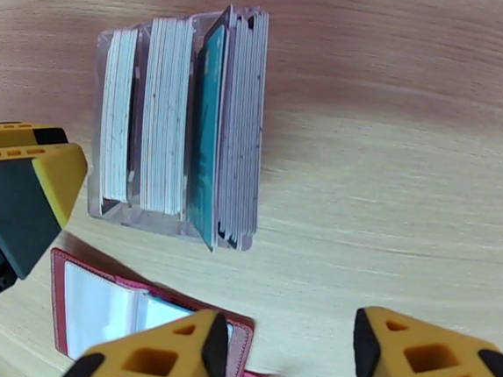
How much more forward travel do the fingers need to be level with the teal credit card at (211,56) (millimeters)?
86 mm
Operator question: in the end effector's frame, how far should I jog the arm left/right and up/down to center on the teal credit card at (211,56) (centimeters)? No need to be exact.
3 cm to the left, then 5 cm up
